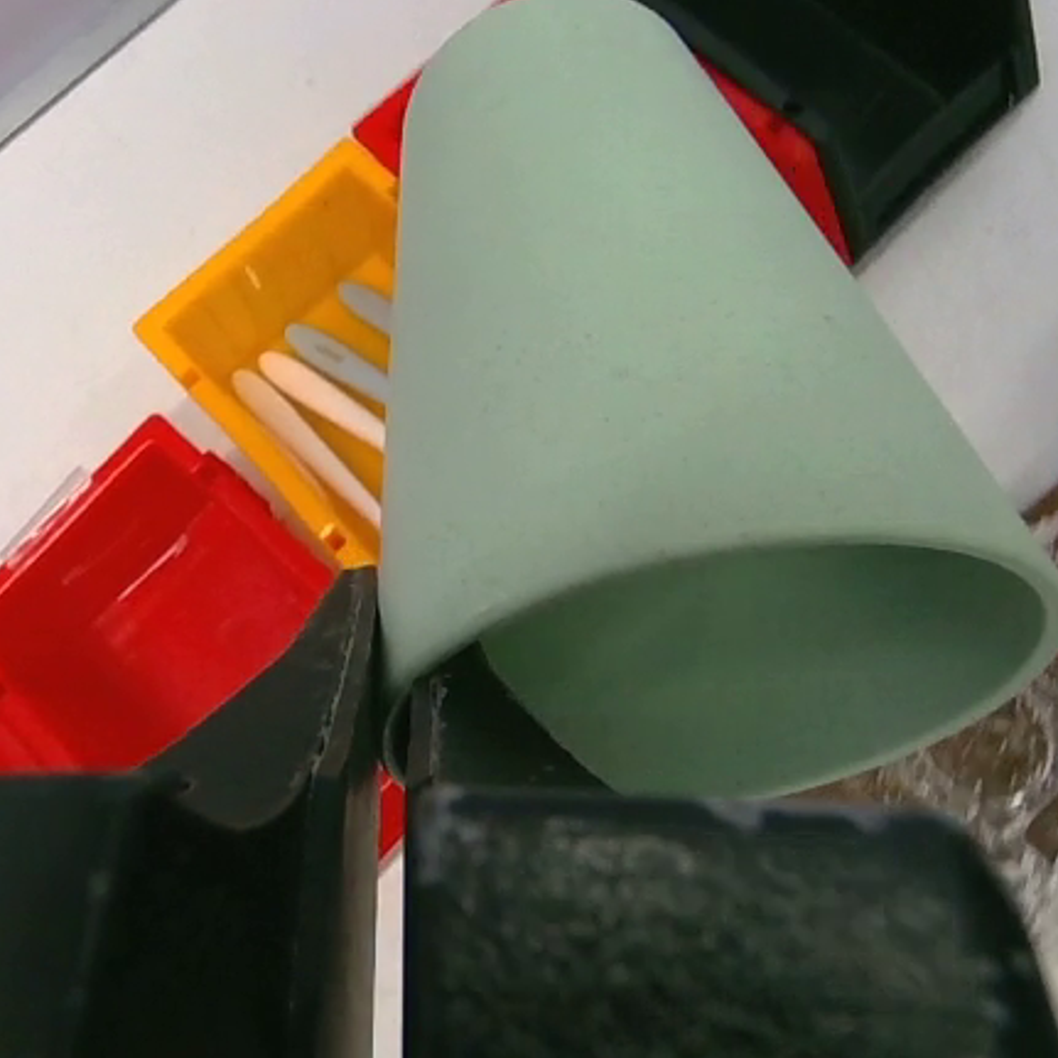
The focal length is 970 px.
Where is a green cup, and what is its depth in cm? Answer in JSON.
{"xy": [683, 487], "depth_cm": 9.8}
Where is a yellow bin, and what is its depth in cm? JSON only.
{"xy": [330, 234], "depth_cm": 42.1}
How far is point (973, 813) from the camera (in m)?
0.287
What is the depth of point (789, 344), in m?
0.111
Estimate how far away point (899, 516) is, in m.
0.094
